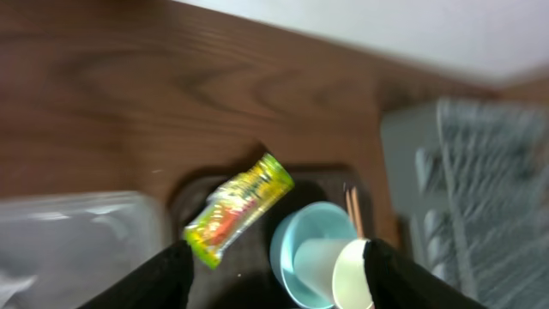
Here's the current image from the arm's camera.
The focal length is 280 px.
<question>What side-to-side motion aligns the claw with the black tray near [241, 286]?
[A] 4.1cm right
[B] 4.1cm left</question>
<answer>[B] 4.1cm left</answer>
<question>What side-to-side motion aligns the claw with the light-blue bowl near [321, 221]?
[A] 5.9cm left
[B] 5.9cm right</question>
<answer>[B] 5.9cm right</answer>
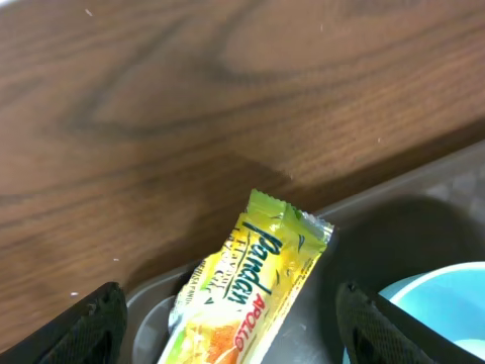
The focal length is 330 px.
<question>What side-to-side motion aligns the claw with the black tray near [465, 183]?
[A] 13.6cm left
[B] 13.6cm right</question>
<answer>[B] 13.6cm right</answer>
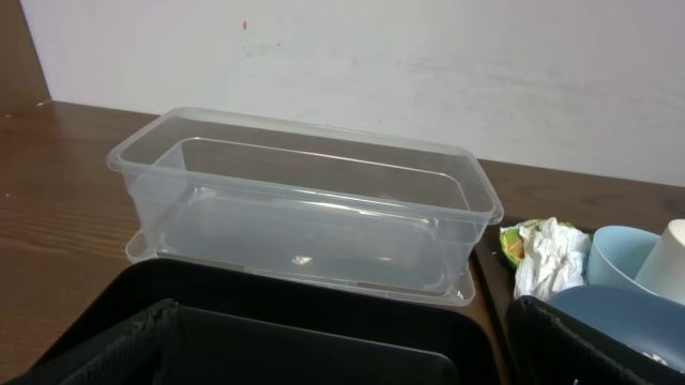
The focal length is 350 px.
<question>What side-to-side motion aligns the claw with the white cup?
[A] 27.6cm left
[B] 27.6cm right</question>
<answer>[B] 27.6cm right</answer>
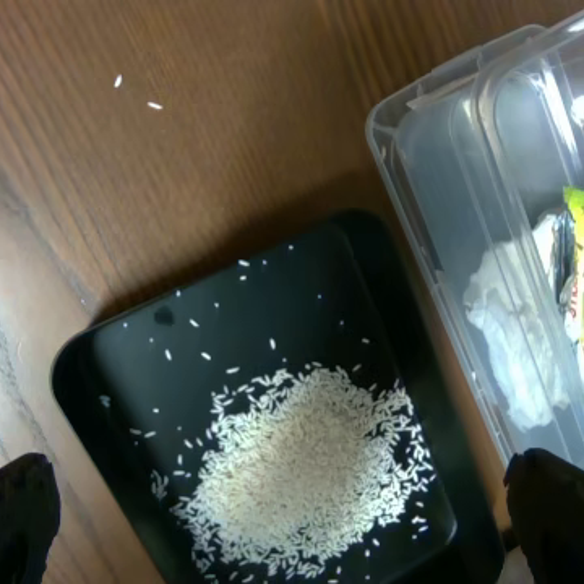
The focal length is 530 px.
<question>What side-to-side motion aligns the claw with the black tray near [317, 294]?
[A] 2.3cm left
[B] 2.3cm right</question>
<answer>[B] 2.3cm right</answer>
